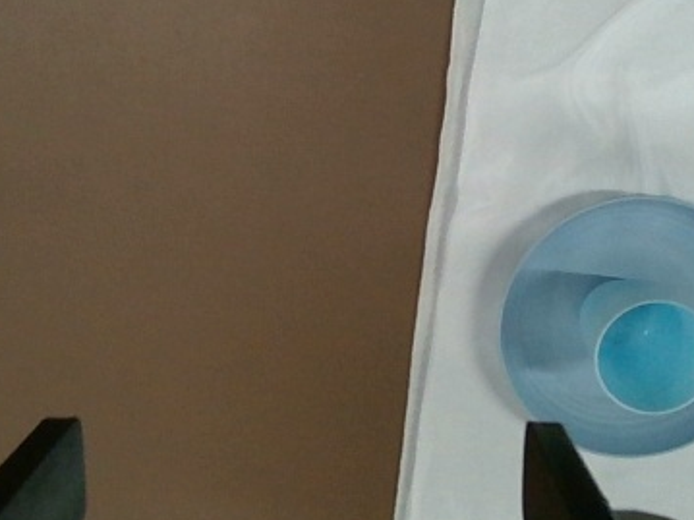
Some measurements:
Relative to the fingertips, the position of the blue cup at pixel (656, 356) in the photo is higher.
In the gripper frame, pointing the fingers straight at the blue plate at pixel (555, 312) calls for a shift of 6.4 inches to the right and 2.7 inches down.
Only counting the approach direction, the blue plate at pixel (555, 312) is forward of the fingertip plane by 15.2 inches.
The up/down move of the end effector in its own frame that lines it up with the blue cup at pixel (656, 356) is 3.6 inches down.
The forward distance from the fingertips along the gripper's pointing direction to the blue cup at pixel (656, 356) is 13.8 inches.
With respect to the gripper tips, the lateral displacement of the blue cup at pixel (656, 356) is 8.8 inches to the right.
